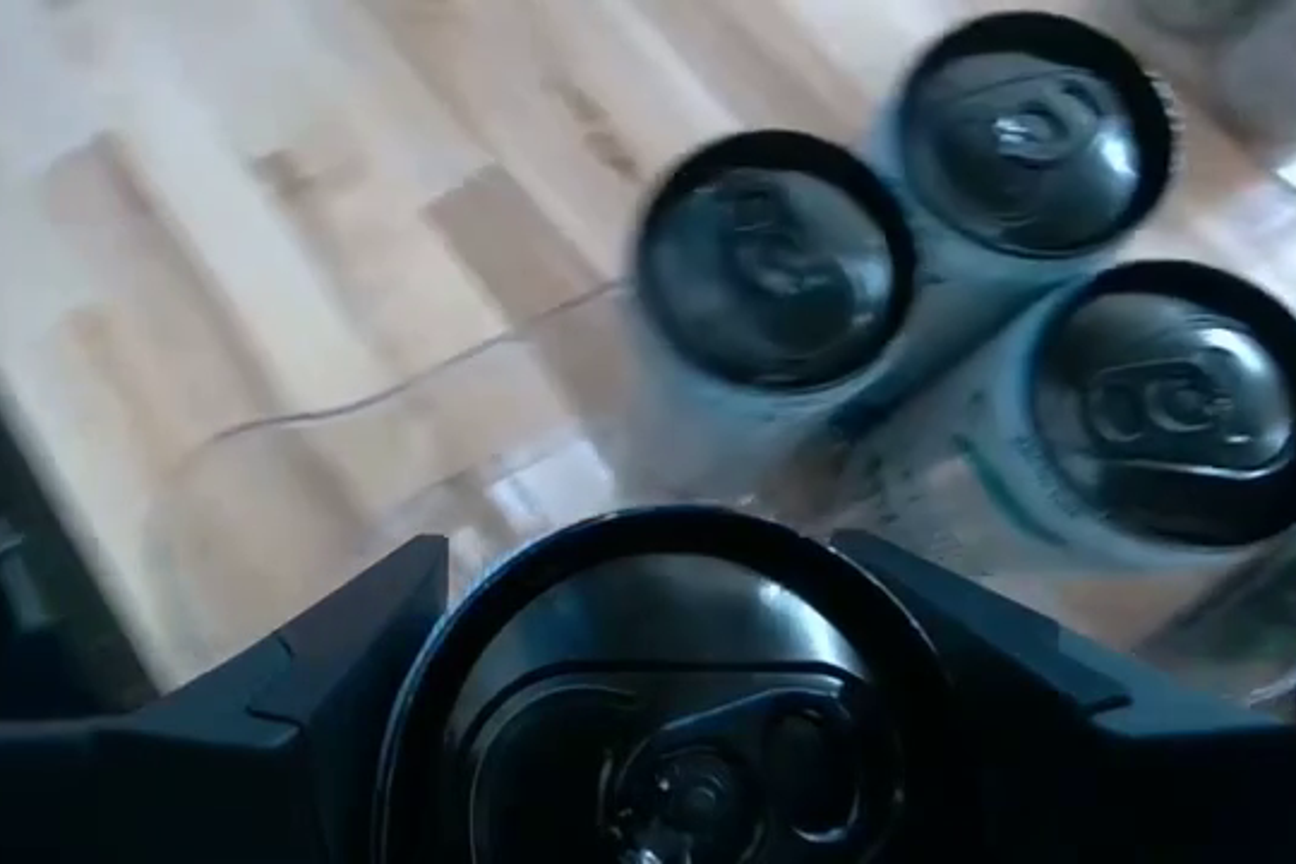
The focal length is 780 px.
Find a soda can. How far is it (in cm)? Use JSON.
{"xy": [764, 303], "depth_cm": 15.0}
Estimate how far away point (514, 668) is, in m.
0.078
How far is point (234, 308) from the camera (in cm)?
32.3
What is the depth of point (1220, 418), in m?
0.145
